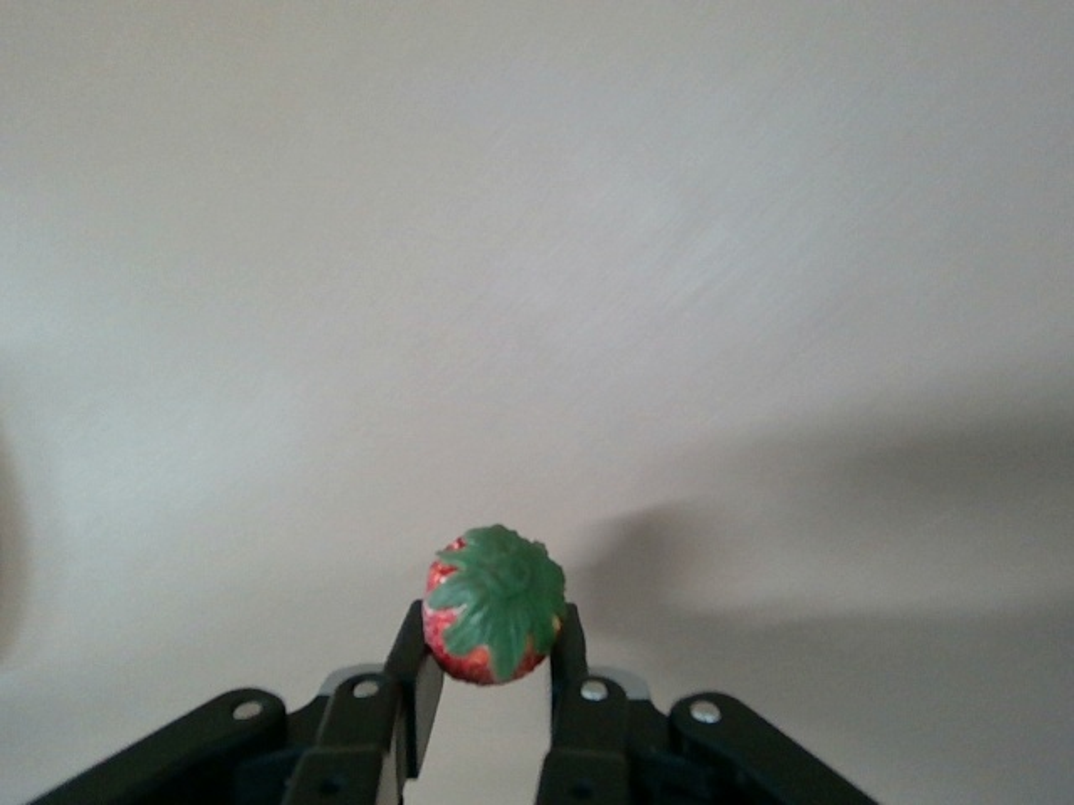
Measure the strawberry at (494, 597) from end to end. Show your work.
Real span ≈ 3.3 cm
Endpoints: (458, 677), (523, 537)
Span in pixels = √((523 - 458)² + (677 - 537)²) = 154 px
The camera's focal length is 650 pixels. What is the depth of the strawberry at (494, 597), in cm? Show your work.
Distance from the camera = focal length × real span / span in pixels = 650 × 3.3 / 154 = 13.9 cm
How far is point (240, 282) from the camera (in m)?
0.24
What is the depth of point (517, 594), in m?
0.14
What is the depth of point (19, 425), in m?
0.31
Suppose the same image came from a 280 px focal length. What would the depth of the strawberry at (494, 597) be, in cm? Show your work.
Distance from the camera = focal length × real span / span in pixels = 280 × 3.3 / 154 = 6.0 cm
